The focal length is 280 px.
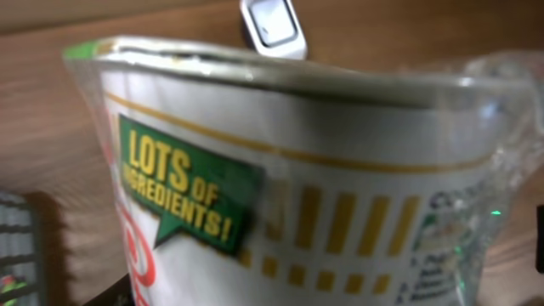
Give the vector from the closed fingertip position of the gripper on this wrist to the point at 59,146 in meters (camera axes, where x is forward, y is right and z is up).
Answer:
(0.334, -0.334, 0.045)

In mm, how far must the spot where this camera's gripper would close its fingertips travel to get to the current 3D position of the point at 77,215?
431

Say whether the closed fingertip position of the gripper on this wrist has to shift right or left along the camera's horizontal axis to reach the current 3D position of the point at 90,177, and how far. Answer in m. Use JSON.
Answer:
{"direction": "left", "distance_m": 0.282}

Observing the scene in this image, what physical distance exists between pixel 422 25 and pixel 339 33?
202 mm

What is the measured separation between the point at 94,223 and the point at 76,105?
19.5 centimetres

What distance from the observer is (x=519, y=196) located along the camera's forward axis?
52.8 centimetres

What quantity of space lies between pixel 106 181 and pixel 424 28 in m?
0.697

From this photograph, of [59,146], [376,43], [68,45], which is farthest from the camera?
[376,43]

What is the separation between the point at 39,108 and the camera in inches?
17.28

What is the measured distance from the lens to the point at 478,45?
61.4 cm

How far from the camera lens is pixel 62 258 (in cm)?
39.1

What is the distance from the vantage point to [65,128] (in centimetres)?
43.7

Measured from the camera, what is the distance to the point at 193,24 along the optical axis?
519 mm

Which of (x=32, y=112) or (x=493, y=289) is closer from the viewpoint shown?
(x=32, y=112)

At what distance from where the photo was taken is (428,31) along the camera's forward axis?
0.603 metres

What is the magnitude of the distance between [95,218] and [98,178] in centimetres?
6.0

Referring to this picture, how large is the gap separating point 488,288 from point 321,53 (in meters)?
0.519

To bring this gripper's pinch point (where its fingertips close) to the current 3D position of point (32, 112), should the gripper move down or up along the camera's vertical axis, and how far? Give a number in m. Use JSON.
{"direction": "up", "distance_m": 0.099}

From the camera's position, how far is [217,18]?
1.738 ft

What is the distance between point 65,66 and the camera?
18.19 inches

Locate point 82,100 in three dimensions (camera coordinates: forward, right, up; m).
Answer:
(0.452, -0.317, 0.088)

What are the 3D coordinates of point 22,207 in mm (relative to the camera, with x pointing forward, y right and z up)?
(368, -338, -73)

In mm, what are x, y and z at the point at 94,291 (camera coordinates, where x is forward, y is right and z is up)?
(387, -253, -195)

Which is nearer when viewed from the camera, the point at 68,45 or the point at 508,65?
the point at 68,45

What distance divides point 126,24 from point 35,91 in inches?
7.40

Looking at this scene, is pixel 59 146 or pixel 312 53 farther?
pixel 312 53

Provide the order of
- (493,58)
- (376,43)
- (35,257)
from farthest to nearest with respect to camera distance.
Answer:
(493,58)
(376,43)
(35,257)
